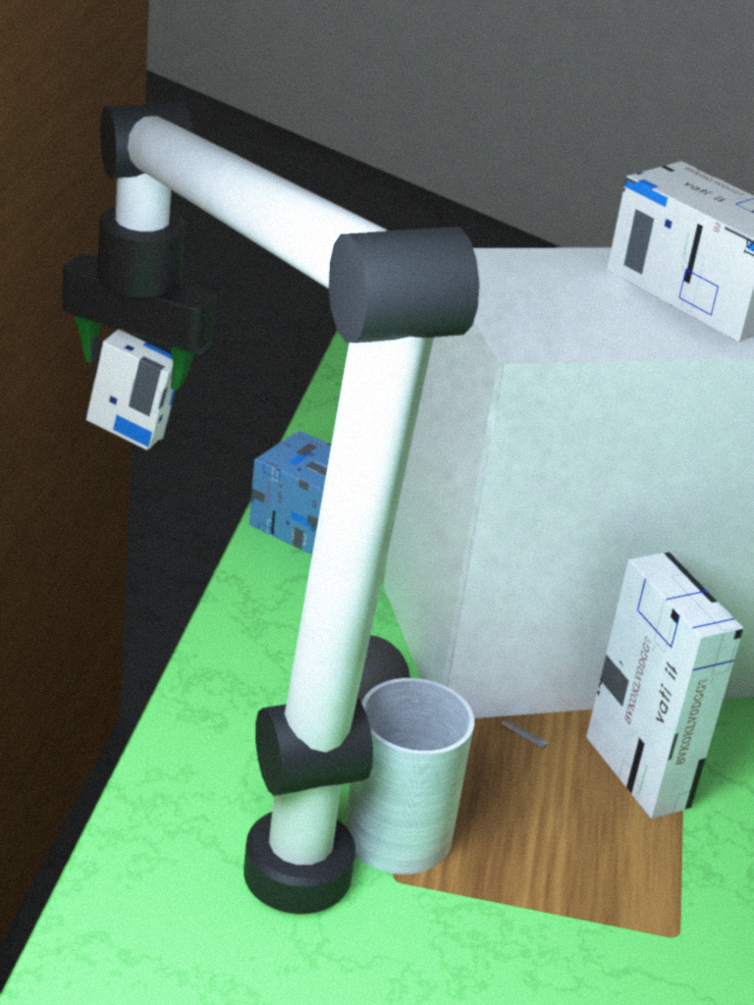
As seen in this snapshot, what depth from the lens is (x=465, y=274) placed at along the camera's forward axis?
0.91m

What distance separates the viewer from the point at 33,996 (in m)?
1.12

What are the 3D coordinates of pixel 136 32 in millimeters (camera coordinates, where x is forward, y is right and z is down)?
(1997, -275, -539)

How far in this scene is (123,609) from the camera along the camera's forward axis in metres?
2.50

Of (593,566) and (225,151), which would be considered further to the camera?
(593,566)

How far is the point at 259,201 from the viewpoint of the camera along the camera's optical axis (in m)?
1.09

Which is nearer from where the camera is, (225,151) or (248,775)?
(225,151)

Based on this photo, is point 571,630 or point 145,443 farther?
point 145,443

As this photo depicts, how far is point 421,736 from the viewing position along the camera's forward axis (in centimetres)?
127.0

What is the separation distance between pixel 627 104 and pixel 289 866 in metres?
3.03

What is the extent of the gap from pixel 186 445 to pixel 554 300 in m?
2.03

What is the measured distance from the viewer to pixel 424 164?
4.36 m

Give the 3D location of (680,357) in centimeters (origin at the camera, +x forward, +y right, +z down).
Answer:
(124.4, 21.7, -10.4)

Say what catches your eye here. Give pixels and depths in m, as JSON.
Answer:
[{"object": "box", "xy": [663, 683], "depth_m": 1.275}]

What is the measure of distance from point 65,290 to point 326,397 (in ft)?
1.21

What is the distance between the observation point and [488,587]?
4.326ft

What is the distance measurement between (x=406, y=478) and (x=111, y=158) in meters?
0.35

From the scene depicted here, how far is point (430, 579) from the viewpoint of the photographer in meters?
1.39
